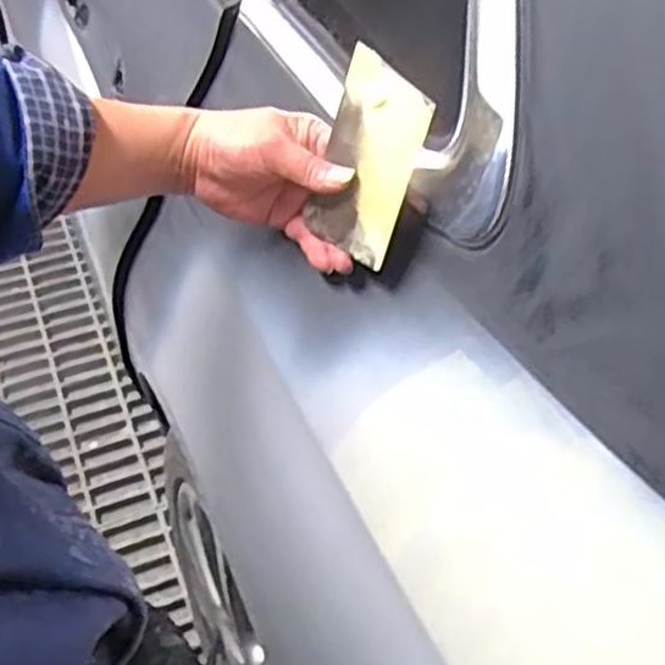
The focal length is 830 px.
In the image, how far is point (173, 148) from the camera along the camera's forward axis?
1.768 ft

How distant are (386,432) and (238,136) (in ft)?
0.68

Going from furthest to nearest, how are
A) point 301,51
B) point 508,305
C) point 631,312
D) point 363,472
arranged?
point 301,51 → point 363,472 → point 508,305 → point 631,312

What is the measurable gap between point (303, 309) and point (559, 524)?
21.9 cm

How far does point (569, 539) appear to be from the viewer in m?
0.44

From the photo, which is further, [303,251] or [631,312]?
[303,251]

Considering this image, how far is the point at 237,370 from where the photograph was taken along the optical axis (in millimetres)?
636

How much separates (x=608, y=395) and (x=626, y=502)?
0.05 metres

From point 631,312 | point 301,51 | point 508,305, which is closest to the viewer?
point 631,312

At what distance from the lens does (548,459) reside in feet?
1.46

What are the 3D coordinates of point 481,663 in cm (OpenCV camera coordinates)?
(7.8, 17.4, 45.7)

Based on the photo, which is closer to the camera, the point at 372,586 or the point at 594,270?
the point at 594,270

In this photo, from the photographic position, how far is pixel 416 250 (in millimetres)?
520

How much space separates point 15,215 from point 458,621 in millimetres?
338

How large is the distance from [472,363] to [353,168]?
0.14 m

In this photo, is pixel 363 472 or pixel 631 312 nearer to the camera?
pixel 631 312

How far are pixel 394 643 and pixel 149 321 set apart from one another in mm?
366

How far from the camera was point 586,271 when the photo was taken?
441 mm

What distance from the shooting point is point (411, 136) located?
482 millimetres

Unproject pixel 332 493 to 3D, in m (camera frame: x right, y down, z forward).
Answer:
(-0.001, 0.104, 0.548)

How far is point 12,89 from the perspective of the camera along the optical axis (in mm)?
457

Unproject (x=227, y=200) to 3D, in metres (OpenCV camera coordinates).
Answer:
(-0.071, -0.089, 0.554)

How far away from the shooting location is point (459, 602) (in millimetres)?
470
